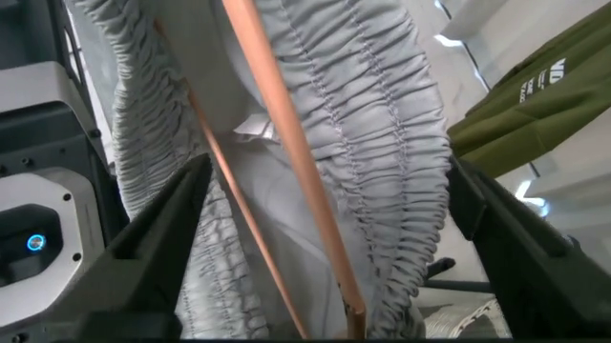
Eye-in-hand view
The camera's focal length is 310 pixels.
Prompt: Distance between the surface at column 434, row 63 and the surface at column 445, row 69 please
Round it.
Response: 6 centimeters

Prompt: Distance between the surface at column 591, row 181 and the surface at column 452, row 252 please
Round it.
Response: 51 centimeters

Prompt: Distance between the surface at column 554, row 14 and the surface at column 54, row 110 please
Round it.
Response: 147 centimeters

